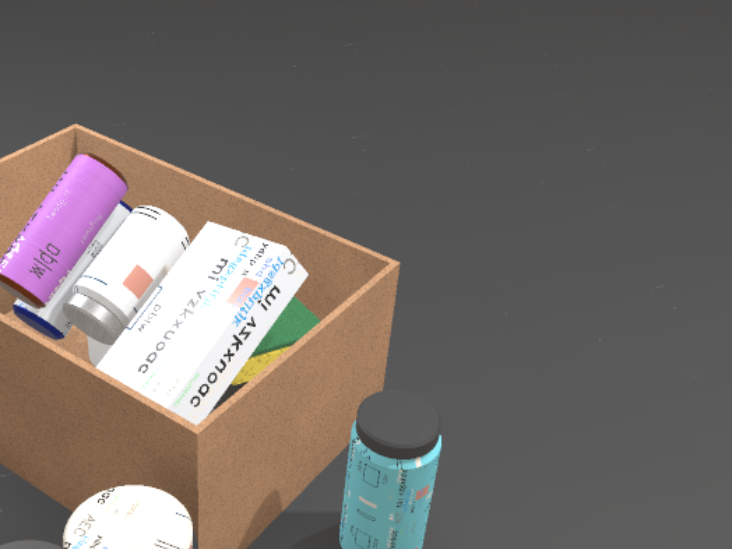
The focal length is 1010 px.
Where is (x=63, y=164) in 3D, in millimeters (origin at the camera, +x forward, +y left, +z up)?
(994, 303, 111)

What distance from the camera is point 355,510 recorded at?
2.496 ft

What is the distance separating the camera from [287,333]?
83.6cm

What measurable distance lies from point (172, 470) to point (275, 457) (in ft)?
0.350

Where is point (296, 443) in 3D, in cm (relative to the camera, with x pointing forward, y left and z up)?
(80.5, 5.6, -13.5)

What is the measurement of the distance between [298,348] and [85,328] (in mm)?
224

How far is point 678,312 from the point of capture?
1120 millimetres

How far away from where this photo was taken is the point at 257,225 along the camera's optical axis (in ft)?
2.987

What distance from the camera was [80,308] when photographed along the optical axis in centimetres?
82.4

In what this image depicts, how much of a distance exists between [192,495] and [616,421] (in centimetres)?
44.7

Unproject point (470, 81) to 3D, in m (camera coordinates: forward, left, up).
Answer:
(1.574, -0.160, 0.298)

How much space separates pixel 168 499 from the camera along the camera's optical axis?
0.657 m

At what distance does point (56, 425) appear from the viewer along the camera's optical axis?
2.490 feet

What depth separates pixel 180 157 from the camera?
1.304m

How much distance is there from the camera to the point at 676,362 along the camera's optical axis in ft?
3.436
